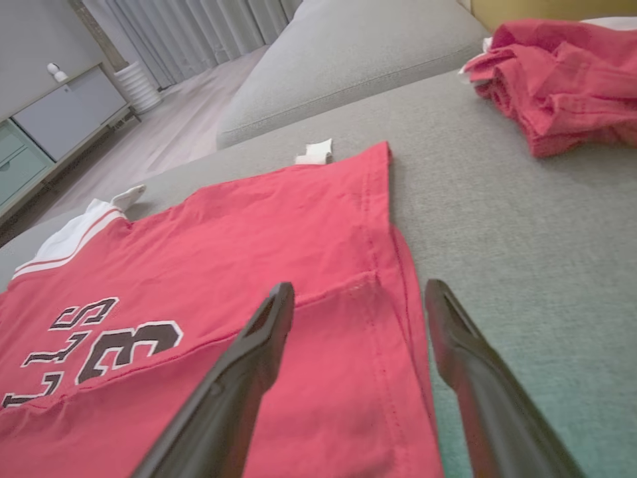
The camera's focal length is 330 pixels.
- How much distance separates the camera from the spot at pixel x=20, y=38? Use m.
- Approximately 2.560 m
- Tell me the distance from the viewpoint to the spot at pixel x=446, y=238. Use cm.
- Approximately 17.7 cm
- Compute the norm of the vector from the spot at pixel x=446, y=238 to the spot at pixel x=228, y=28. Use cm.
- Approximately 402.0 cm
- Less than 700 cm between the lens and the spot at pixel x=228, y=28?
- Yes
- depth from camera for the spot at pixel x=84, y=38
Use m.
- Approximately 3.063 m
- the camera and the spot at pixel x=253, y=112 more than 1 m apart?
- No
